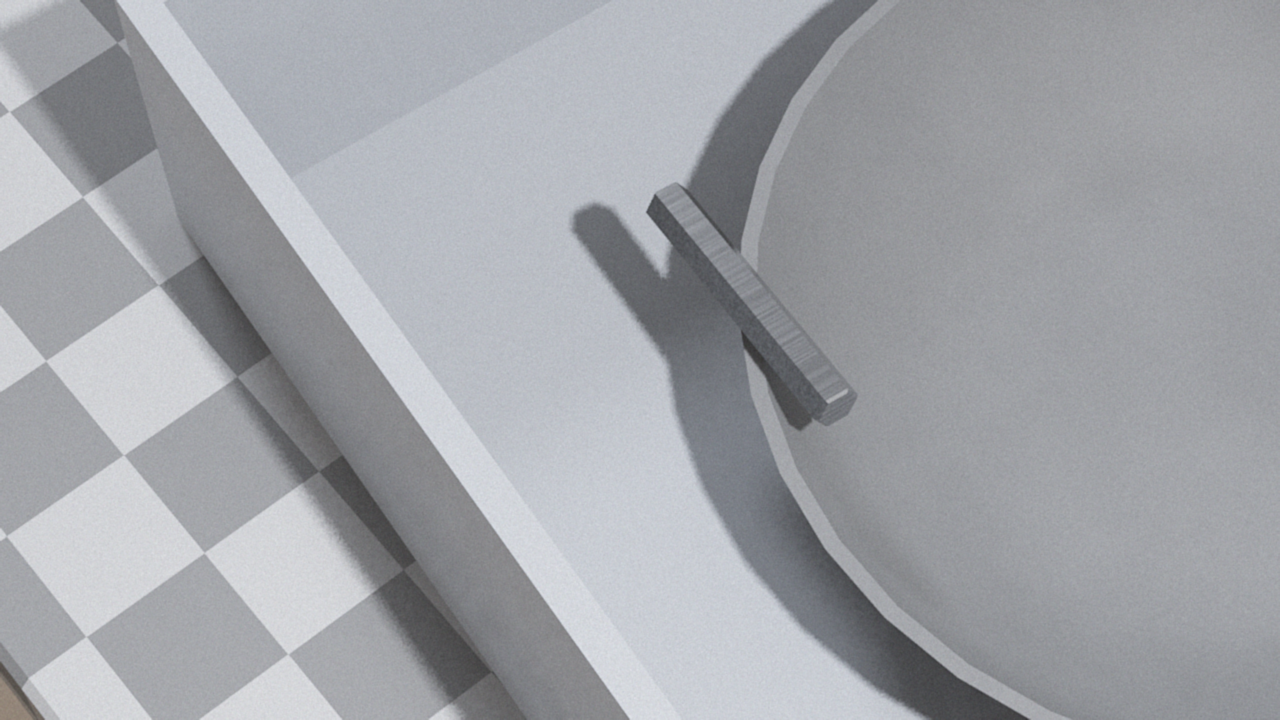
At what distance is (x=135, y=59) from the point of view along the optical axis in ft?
1.692

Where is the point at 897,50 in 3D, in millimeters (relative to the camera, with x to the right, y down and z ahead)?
(49, -59, 542)

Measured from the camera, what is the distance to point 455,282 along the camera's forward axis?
55.6cm

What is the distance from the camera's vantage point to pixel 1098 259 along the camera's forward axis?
1.812ft

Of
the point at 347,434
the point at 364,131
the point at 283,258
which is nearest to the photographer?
the point at 283,258

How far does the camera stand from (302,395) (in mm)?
547

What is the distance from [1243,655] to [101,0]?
26.7 cm

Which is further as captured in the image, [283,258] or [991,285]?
[991,285]

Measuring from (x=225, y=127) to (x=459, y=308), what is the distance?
8.0 centimetres

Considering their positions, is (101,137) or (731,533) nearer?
(731,533)

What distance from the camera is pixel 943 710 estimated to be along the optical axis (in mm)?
512

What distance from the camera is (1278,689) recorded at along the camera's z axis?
501 millimetres

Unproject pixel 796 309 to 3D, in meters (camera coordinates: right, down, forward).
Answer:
(0.029, -0.009, 0.520)

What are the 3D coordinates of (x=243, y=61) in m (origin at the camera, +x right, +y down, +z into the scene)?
(-0.073, -0.055, 0.528)

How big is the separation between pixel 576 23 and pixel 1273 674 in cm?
19.4

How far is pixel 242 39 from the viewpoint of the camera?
0.523 metres

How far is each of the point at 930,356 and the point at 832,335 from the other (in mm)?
24

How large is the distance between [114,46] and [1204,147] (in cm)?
22.2

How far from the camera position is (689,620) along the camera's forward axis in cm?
52.1

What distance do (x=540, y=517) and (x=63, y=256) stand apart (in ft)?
0.368

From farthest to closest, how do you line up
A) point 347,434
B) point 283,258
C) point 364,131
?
1. point 364,131
2. point 347,434
3. point 283,258

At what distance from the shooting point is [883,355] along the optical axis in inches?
20.99

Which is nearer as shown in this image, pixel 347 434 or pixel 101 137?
pixel 347 434
